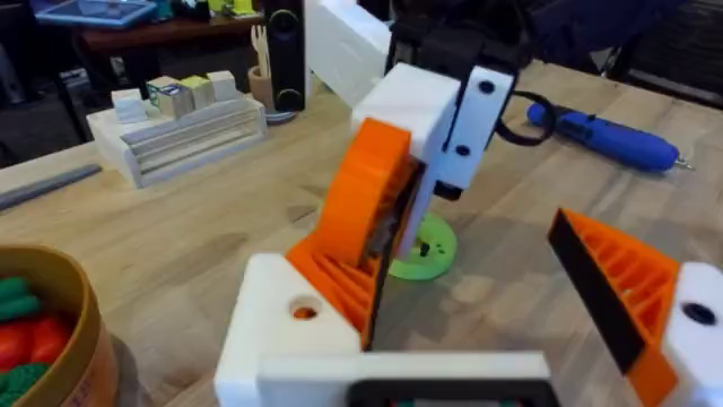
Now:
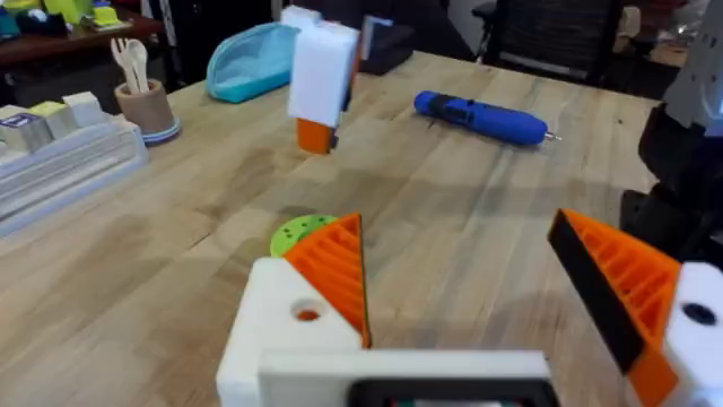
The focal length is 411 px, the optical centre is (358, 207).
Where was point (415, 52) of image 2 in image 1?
[534, 60]
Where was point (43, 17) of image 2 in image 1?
[193, 4]
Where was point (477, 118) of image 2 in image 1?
[596, 135]
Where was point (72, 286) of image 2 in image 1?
[194, 237]
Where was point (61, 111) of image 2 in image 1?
[205, 85]
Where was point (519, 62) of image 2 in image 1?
[651, 82]
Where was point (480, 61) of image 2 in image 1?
[605, 76]
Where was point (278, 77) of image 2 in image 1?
hidden
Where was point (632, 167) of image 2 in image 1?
out of view
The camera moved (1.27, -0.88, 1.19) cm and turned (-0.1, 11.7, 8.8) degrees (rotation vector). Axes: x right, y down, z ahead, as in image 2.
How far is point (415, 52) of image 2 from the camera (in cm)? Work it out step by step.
In image 1: (534, 60)
Lens distortion: small
Corrected for the turn = (534, 60) rotated by (0.1, -11.7, -8.8) degrees = (419, 50)
Shift in x = 419 - 415 = 4 px, too small to triangulate
Depth by eye ≈ 94.3 cm
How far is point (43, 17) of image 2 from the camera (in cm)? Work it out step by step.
In image 1: (193, 4)
Lens distortion: small
Corrected for the turn = (193, 4) rotated by (0.1, -11.7, -8.8) degrees = (51, 16)
Shift in x = 51 - 43 = 8 px, too small to triangulate
Depth by eye ≈ 120.0 cm
